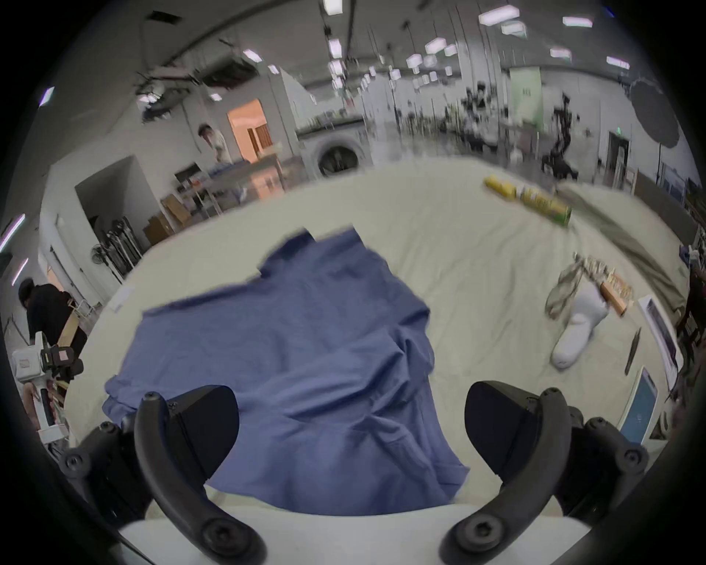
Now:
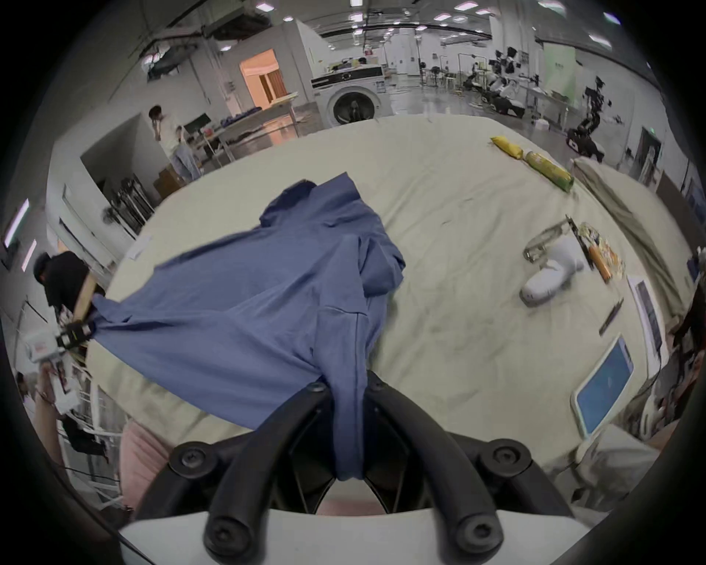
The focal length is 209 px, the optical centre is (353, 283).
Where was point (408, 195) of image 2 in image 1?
[413, 257]
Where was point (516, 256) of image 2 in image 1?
[538, 316]
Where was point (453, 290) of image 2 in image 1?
[482, 372]
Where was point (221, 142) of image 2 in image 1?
[208, 194]
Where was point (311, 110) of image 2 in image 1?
[296, 164]
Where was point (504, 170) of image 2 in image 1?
[505, 214]
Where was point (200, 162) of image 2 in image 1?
[189, 212]
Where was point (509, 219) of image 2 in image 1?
[524, 272]
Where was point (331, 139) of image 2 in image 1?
[318, 194]
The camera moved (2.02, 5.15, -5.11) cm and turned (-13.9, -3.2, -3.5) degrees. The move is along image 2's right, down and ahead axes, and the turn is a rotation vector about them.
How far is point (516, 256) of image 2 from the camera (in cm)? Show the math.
Same point in image 1: (538, 316)
Lens distortion: too large to triangulate
Depth: about 25.5 cm
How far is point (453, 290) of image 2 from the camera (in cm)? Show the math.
Same point in image 1: (482, 372)
Lens distortion: too large to triangulate
Depth: about 25.3 cm
